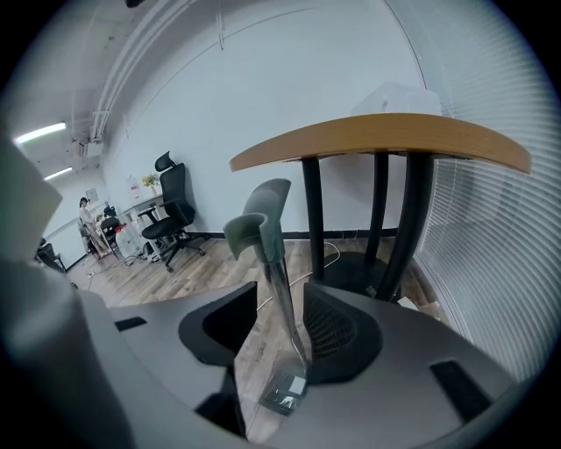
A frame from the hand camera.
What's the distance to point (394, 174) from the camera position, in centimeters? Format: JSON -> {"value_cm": 82.5}
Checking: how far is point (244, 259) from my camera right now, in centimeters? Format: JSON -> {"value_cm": 116.5}
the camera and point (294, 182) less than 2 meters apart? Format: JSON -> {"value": true}
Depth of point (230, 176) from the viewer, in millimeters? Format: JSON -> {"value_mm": 1200}
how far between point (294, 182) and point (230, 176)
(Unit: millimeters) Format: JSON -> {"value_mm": 624}
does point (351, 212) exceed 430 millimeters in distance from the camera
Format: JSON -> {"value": true}
